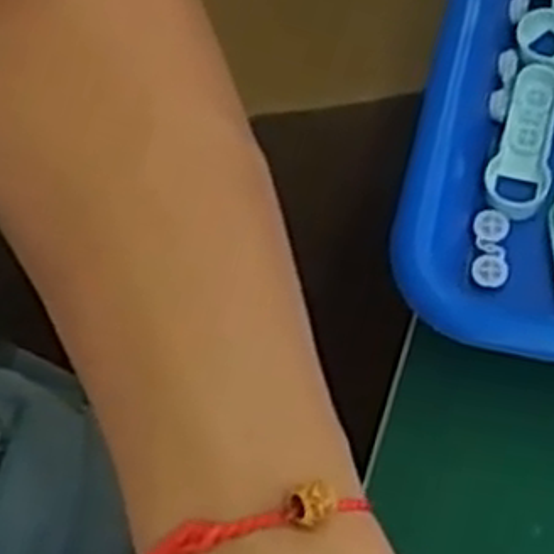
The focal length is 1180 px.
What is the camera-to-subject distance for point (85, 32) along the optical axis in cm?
25.9

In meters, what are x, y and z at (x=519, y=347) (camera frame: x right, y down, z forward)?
(0.064, 0.019, 0.308)

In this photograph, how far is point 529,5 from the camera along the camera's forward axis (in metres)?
0.374

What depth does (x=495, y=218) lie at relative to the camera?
34.6 centimetres

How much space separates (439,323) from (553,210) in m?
0.055

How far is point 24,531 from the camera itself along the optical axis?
1.325ft

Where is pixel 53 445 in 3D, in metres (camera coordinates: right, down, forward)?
(-0.081, 0.061, 0.430)

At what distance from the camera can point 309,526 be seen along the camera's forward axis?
0.227 m

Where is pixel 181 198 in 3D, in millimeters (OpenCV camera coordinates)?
(-20, -17, 256)

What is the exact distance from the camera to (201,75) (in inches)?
10.54

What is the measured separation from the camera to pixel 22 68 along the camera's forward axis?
0.257 m

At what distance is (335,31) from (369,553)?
0.508m

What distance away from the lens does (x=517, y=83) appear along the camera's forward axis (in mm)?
362

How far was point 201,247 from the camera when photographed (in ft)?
0.835
